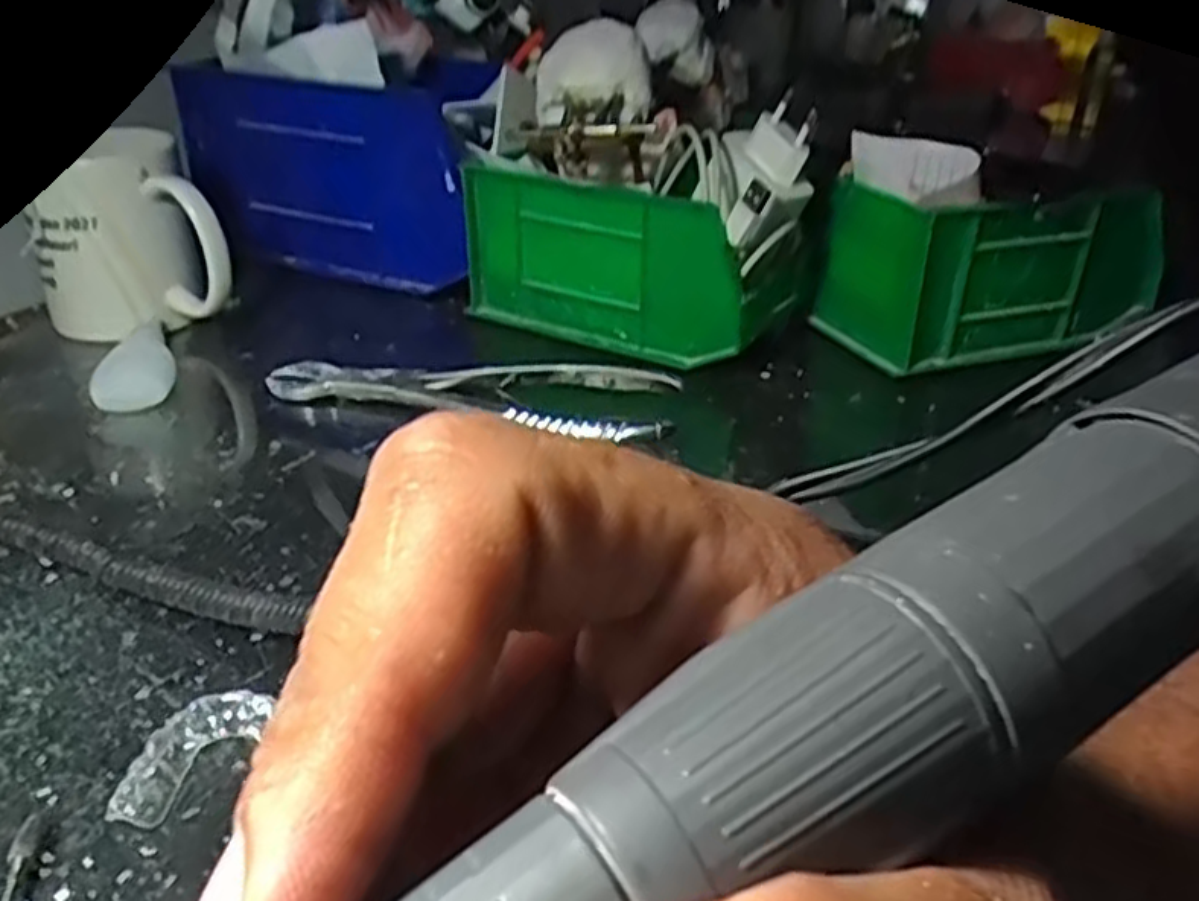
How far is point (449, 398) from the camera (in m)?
0.438
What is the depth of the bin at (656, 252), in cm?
52.3
